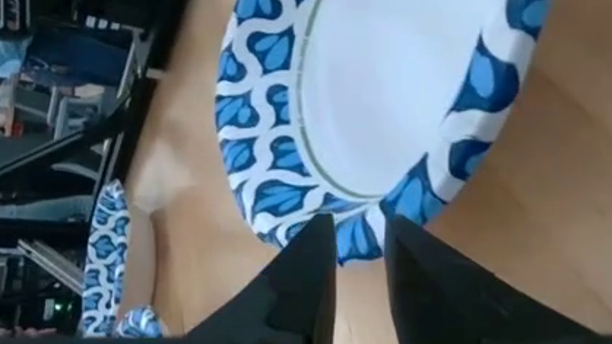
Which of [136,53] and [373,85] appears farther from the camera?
[136,53]

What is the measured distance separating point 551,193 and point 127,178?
1.908 feet

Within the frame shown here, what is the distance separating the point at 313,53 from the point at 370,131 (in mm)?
62

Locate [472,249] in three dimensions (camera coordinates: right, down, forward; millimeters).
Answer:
(54, 25, 151)

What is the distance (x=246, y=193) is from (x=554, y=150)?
0.127m

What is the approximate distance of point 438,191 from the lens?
113 millimetres

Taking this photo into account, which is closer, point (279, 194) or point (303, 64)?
point (279, 194)

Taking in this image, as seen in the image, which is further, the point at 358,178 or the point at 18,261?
the point at 18,261

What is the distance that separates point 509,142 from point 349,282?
0.096m

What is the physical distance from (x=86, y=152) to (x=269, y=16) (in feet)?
1.426

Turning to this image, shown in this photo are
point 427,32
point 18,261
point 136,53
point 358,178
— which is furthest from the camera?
point 18,261

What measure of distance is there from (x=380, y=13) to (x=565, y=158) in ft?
0.350

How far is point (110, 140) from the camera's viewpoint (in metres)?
0.611

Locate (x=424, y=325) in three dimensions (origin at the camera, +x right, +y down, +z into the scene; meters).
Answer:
(0.021, 0.027, 0.084)

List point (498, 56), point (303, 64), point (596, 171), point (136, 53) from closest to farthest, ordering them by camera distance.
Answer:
point (498, 56), point (596, 171), point (303, 64), point (136, 53)

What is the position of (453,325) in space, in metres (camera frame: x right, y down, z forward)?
(0.022, 0.023, 0.071)

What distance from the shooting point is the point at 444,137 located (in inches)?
4.36

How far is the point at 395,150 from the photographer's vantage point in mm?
184

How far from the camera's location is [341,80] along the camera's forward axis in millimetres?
221

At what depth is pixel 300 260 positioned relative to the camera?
80 mm

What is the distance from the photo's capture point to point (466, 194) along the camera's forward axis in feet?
0.509

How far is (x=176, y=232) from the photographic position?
0.429m

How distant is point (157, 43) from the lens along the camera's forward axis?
49.7cm
